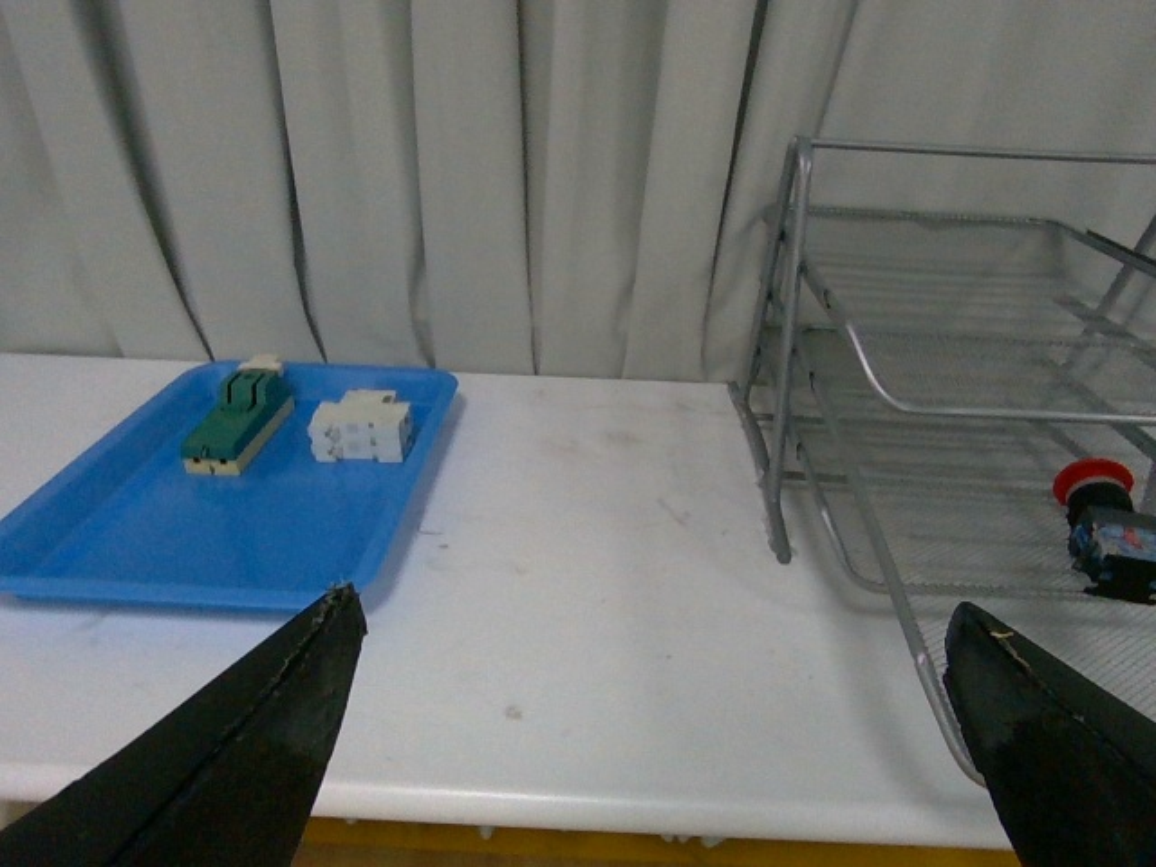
**Question:** If you kept only the pixel columns with index below width / 2, would the part of the blue tray near (165, 524) still be visible?
**Answer:** yes

**Question:** To get the blue tray near (165, 524) out of the picture by the longest sideways route, do I slide it right or left?
**Answer:** right

